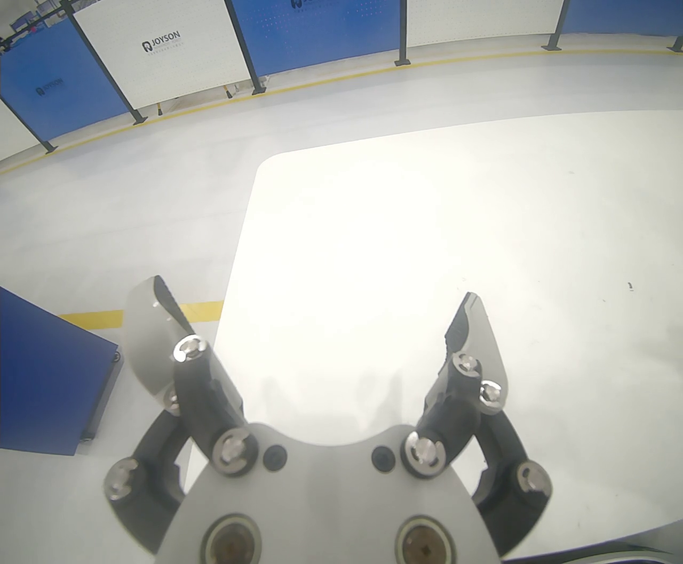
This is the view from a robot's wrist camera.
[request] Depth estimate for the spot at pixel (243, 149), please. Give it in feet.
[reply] 6.9 ft.
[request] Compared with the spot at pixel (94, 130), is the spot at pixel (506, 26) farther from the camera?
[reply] No.
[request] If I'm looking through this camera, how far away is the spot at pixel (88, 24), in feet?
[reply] 7.1 ft.
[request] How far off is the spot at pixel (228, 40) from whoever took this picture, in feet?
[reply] 8.0 ft.
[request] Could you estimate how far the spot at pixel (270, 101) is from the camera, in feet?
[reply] 8.5 ft.
